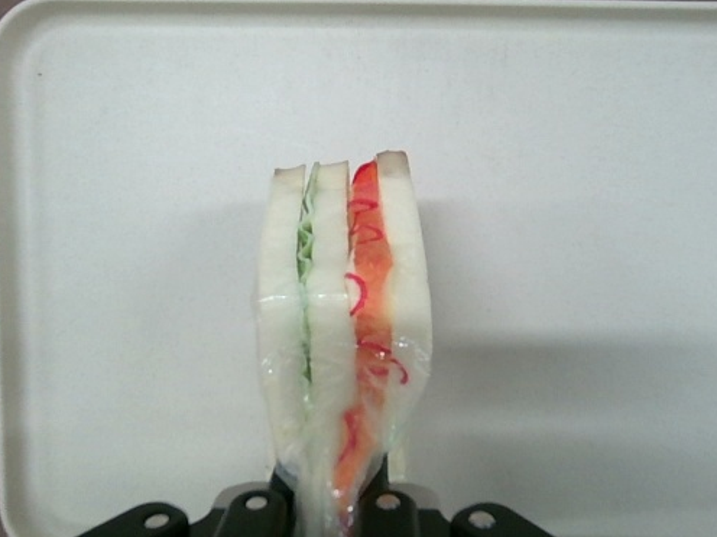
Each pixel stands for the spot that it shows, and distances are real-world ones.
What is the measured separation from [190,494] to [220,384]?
5.7 cm

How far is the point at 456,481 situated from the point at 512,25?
21.6 centimetres

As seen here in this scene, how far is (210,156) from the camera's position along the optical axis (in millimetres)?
265

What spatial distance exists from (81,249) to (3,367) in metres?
0.07

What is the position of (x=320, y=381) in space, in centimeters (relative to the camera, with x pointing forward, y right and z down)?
(12.7, -0.9, 2.6)

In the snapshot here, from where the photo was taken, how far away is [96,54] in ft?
0.87

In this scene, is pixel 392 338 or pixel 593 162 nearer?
pixel 392 338

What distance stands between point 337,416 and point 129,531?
46 millimetres

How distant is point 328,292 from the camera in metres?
0.13

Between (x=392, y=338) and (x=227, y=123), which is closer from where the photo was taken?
(x=392, y=338)

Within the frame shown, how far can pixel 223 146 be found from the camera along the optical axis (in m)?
0.26

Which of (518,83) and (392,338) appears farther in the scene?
(518,83)

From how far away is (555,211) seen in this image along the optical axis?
25.8 centimetres

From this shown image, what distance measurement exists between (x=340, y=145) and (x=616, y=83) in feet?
0.43

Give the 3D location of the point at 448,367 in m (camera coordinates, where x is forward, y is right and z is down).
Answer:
(0.264, 0.043, 0.047)

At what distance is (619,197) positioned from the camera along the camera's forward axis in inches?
10.10

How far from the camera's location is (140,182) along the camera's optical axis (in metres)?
0.27

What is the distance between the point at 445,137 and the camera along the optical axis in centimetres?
25.9

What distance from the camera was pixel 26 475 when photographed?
0.903 feet

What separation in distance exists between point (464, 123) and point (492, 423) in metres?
0.14

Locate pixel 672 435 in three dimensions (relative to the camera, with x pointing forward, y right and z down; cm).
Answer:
(26.1, 15.1, 8.0)
